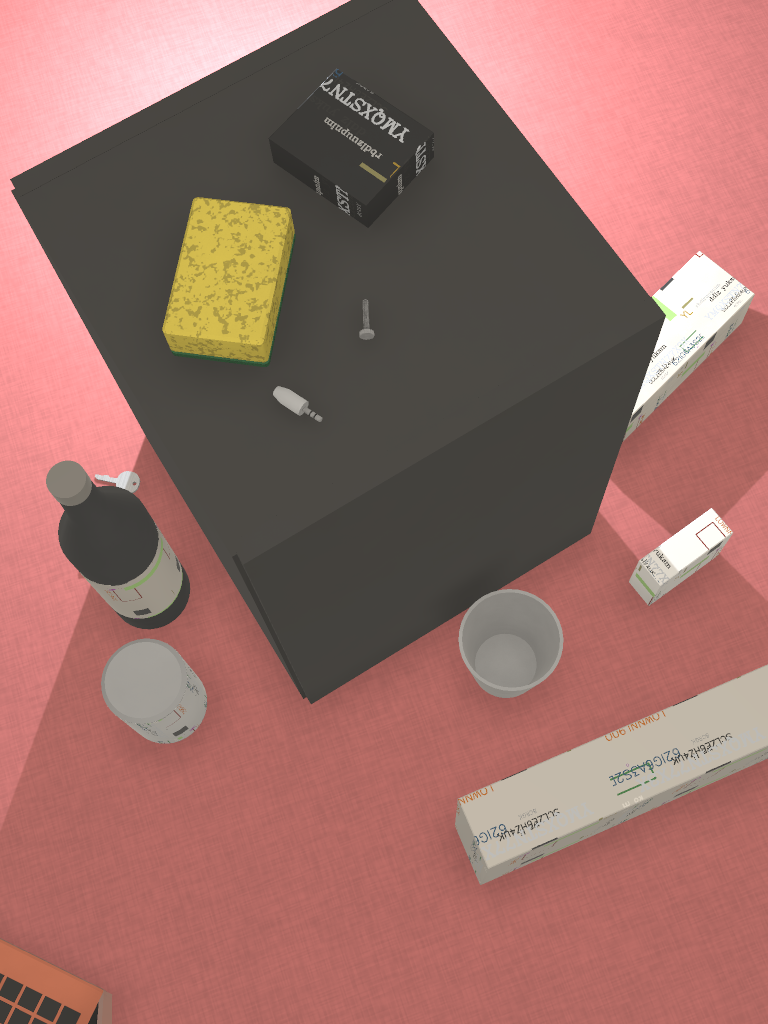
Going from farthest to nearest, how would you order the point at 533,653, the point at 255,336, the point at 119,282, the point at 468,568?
the point at 533,653 → the point at 468,568 → the point at 119,282 → the point at 255,336

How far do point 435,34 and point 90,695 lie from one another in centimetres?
66.8

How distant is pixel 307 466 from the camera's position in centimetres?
81.0

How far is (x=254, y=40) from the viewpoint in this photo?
1.458m

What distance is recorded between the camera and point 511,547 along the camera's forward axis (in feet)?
3.686

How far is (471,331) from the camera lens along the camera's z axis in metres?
0.836

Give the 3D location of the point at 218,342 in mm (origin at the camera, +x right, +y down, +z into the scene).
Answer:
(-103, -105, 808)

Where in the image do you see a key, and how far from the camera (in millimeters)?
(123, 480), 1284 millimeters

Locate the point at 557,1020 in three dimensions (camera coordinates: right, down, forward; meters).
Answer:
(0.148, 0.433, 1.106)

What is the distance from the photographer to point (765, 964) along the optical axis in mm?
1114

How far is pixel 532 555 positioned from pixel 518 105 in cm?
53.1

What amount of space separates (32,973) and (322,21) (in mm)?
817

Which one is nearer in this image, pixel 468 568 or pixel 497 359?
pixel 497 359

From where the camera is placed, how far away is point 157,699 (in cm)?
110.1

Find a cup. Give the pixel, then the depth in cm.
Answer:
(510, 642), 121.3 cm

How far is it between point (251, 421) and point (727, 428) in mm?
624

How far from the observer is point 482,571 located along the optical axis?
3.735ft

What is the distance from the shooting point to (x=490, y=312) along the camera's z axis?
84.0cm
